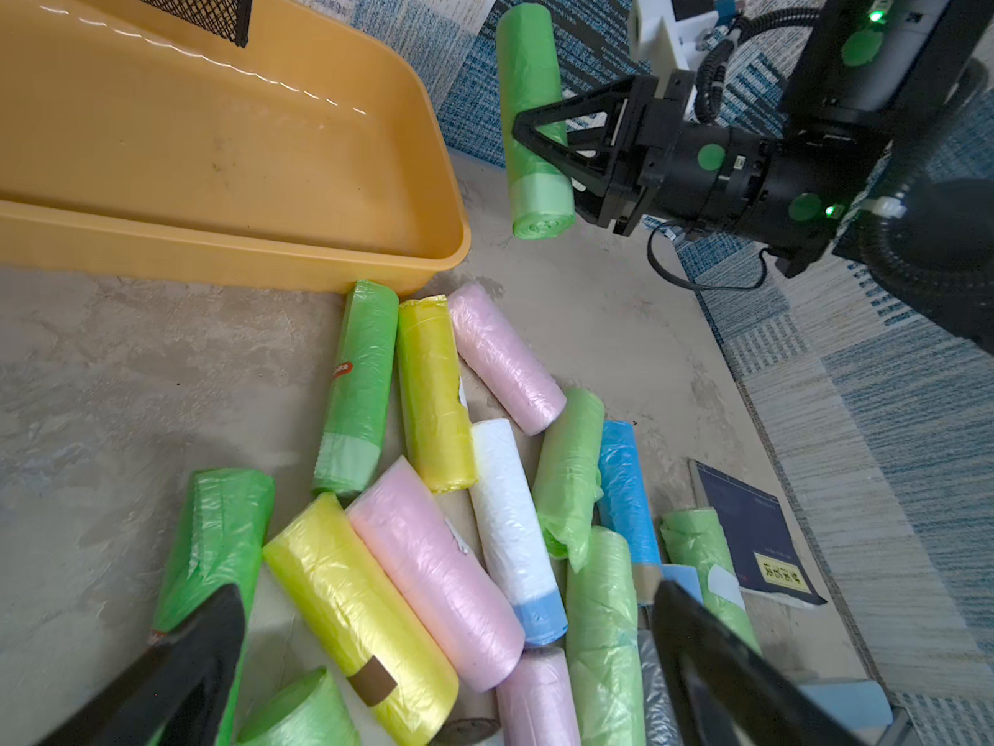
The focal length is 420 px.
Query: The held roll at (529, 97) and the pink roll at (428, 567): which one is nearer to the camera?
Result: pink roll
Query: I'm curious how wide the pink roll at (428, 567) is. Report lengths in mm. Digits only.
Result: 46
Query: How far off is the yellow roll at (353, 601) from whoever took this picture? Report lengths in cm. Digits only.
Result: 21.8
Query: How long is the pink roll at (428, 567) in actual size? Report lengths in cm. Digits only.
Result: 13.2
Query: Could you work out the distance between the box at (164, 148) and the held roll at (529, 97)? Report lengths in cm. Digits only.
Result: 27.0
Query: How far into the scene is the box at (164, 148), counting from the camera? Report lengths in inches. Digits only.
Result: 12.2
